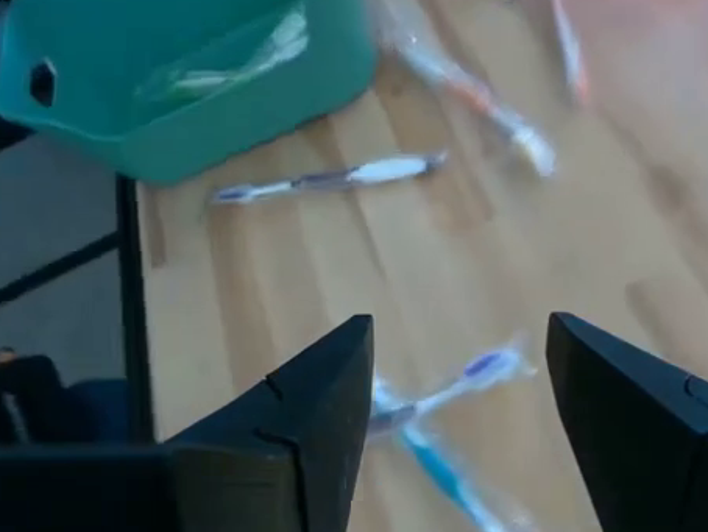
Compared with the fingertips, the toothbrush at (403, 166) sits off to the side by 2.6 cm to the left.
The approach depth from the fingertips to the toothbrush at (403, 166) is about 27.9 cm.
